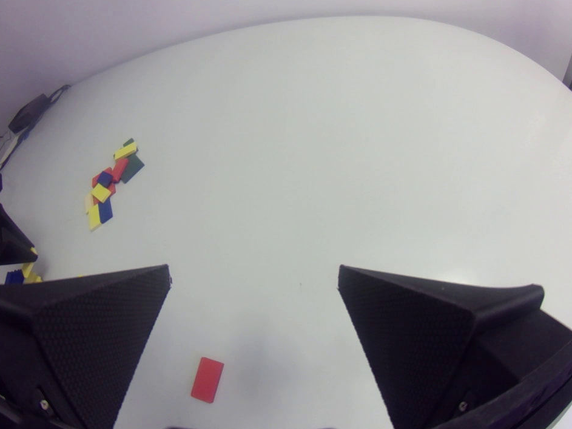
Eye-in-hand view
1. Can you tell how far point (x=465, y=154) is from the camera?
~28.1 cm.
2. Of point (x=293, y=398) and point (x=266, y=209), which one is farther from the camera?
Point (x=266, y=209).
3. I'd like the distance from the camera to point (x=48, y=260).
~32.2 cm.
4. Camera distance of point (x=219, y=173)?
~33.4 cm.
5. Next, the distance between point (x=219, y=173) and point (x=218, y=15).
~51.0 cm.
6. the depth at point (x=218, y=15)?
~55.5 cm.
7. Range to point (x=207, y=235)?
~29.3 cm.
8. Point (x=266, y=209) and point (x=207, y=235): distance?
~7.0 cm.
